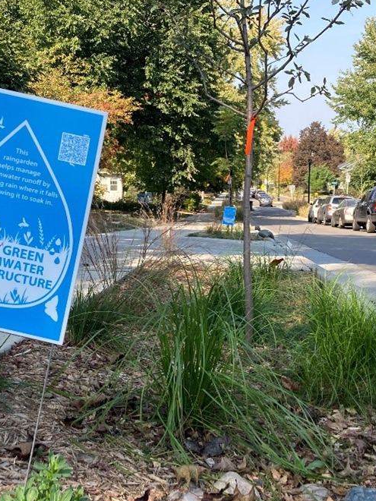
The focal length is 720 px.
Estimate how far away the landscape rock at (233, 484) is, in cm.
312.9
